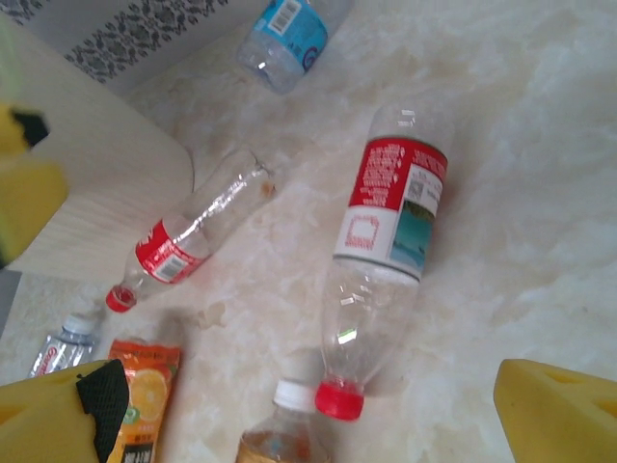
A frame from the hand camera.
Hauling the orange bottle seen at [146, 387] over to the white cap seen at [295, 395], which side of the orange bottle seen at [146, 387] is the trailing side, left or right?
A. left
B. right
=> A
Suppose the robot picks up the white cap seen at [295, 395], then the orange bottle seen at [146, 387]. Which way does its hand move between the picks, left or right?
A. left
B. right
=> A
